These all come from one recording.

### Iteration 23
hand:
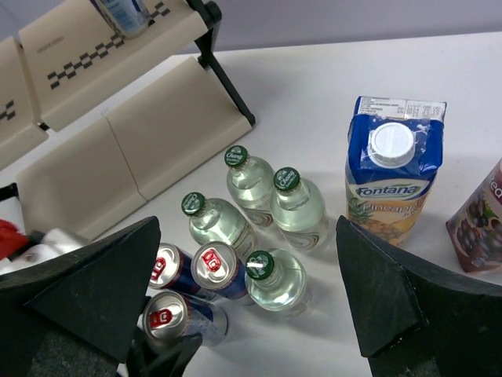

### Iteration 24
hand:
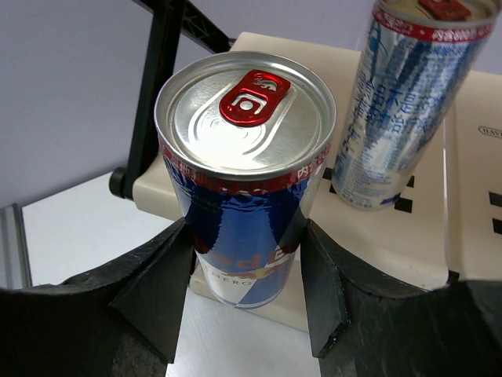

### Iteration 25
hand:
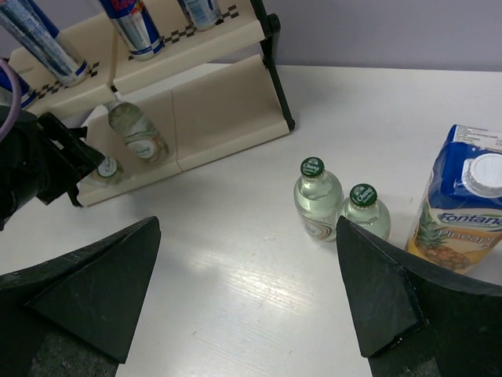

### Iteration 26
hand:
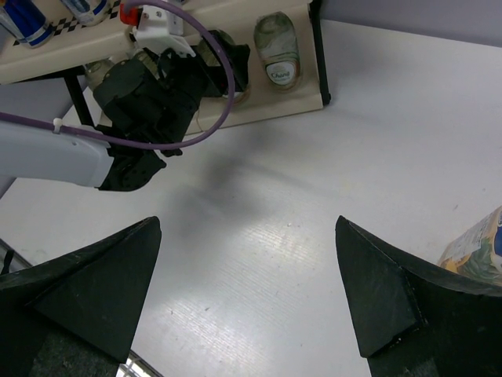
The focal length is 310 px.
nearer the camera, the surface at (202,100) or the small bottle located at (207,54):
small bottle located at (207,54)
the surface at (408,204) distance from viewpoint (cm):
44.3
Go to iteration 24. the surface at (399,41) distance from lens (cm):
13.5
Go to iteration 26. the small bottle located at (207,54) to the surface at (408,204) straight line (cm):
34.9
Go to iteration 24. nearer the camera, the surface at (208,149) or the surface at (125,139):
surface at (208,149)
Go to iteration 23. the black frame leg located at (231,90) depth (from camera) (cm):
54.2
